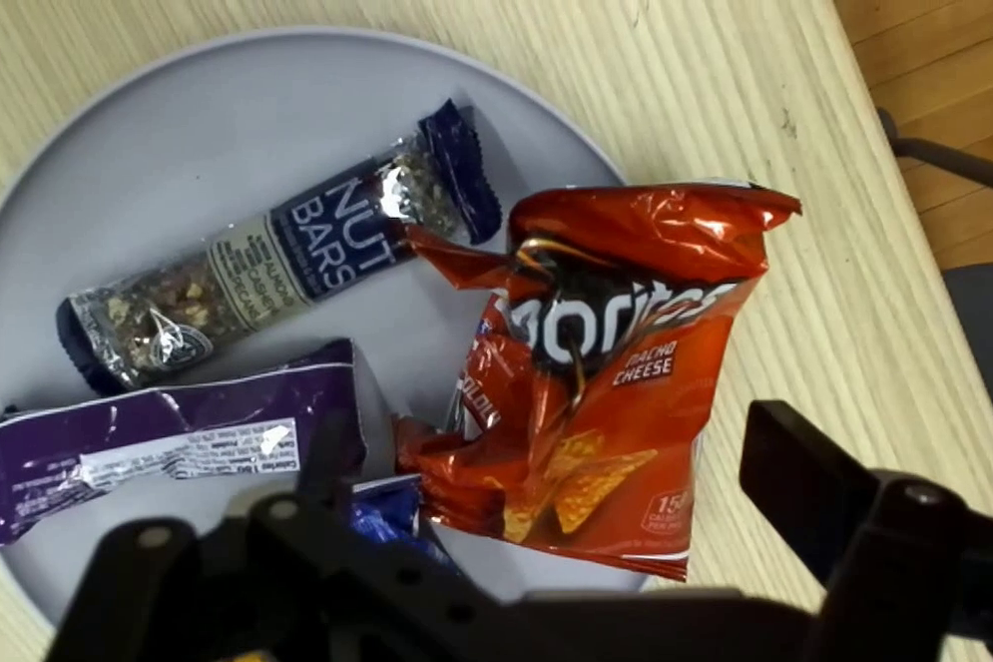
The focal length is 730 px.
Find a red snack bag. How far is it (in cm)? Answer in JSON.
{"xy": [624, 278], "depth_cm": 18.5}
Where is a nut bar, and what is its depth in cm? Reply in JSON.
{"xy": [149, 323], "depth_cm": 24.5}
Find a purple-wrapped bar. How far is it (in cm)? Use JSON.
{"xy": [42, 462], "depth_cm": 24.2}
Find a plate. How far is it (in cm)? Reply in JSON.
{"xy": [255, 113], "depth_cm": 24.6}
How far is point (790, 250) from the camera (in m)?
0.260
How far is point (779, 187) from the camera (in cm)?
25.5
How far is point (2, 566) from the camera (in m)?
0.268
